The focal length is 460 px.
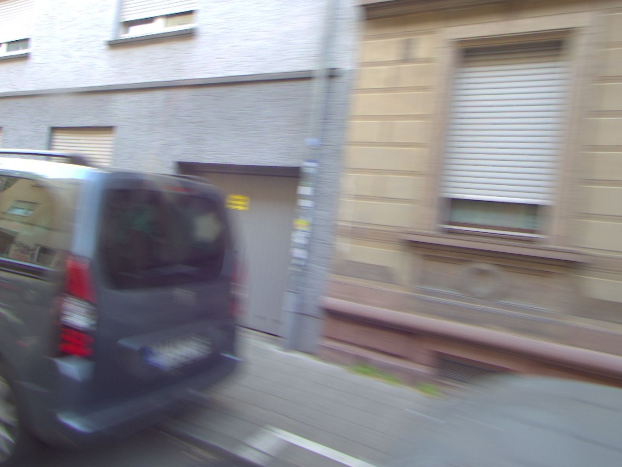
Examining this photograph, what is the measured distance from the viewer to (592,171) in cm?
447

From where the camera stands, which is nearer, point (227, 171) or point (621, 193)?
point (621, 193)

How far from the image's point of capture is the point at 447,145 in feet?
16.6

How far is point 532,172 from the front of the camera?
4825 millimetres

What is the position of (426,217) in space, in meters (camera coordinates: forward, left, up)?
(5.02, -1.21, 0.16)

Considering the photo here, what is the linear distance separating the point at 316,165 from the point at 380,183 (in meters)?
0.83

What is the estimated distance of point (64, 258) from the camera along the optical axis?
221cm

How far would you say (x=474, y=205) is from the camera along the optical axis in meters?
5.14

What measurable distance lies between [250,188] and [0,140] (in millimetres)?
6068

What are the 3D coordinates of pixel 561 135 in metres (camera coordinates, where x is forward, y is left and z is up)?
(4.77, -2.42, 0.93)

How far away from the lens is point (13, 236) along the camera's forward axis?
2480mm

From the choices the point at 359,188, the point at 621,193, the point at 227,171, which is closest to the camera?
the point at 621,193

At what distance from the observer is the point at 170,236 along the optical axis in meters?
2.79

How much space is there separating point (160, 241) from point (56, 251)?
1.99ft

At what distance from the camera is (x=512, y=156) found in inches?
193

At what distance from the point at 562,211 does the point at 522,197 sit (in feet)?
1.42

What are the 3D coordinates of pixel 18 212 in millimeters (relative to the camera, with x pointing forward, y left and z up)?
(2391, 1633, 116)

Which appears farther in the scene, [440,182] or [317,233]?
[317,233]

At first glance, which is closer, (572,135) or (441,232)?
(572,135)

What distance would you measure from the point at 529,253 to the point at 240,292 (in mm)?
2745

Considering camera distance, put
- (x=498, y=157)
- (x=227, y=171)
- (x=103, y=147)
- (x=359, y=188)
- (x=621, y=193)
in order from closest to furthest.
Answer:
(x=621, y=193) → (x=498, y=157) → (x=359, y=188) → (x=227, y=171) → (x=103, y=147)

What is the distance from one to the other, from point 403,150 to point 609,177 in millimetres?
1860

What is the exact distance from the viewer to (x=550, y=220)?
15.6ft
